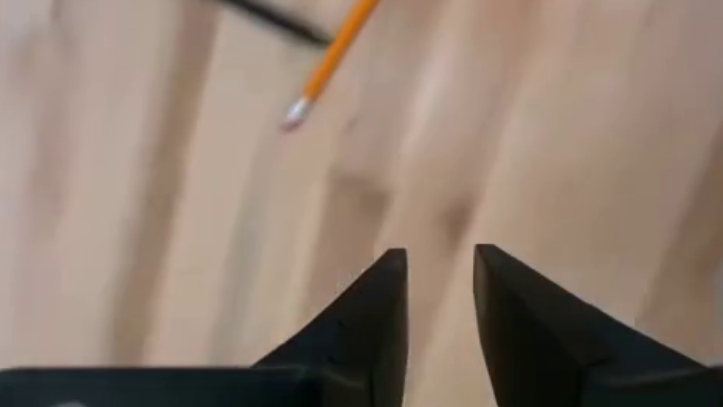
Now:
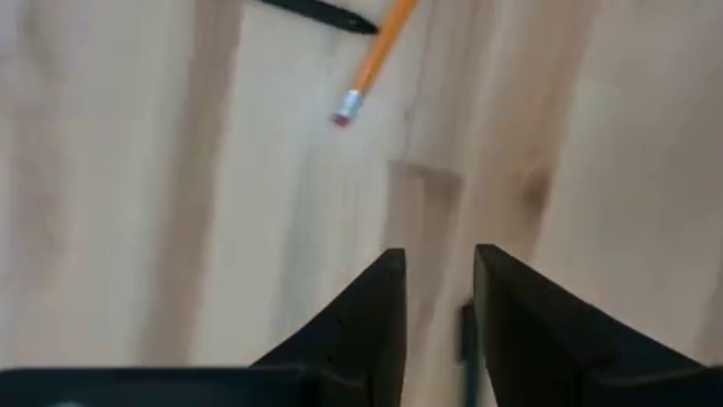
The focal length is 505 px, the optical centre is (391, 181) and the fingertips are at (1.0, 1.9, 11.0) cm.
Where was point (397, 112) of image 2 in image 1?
[341, 122]
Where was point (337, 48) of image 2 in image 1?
[293, 57]
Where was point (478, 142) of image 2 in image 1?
[410, 159]
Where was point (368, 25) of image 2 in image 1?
[323, 37]
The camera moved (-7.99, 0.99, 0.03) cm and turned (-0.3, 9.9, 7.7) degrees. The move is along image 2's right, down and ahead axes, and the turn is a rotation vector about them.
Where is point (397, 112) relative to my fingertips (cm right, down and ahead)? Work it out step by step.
In image 1: (341, 122)
Lens distortion: small
Without the rotation = (341, 122) rotated by (0.3, -9.9, -7.7) degrees = (243, 131)
Shift in x = 243 - 397 = -154 px
Pixels from centre = 243 - 391 = -148 px
Depth = (focal length · move right - pixels from centre · move ahead) / shift = (505 · (-7.99) - (-148) · 0.03) / (-154) = (-4034.95 - (-4.44)) / (-154) = -4030.51 / (-154) = 26.2 cm
Right of the camera = (x - centre x) · depth / focal length = (397 - 391) · 26.2 / 505 = 0.3 cm
Down from the camera = (y - centre y) · depth / focal length = (112 - 181) · 26.2 / 505 = -3.6 cm
Offset = (right, down, depth) - fingertips = (0.3, -3.6, 26.2) - (1.0, 1.9, 11.0) = (-0.7, -5.5, 15.2) cm
Between the fingers? no
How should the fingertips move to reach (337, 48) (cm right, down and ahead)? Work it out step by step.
In image 1: (293, 57)
Lens distortion: small
Without the rotation = (293, 57) rotated by (0.3, -9.9, -7.7) degrees = (181, 69)
Shift in x = 181 - 337 = -156 px
Pixels from centre = 181 - 391 = -210 px
Depth = (focal length · move right - pixels from centre · move ahead) / shift = (505 · (-7.99) - (-210) · 0.03) / (-156) = (-4034.95 - (-6.3)) / (-156) = -4028.65 / (-156) = 25.8 cm
Right of the camera = (x - centre x) · depth / focal length = (337 - 391) · 25.8 / 505 = -2.8 cm
Down from the camera = (y - centre y) · depth / focal length = (48 - 181) · 25.8 / 505 = -6.8 cm
Offset = (right, down, depth) - fingertips = (-2.8, -6.8, 25.8) - (1.0, 1.9, 11.0) = (-3.8, -8.7, 14.8) cm
Between the fingers? no
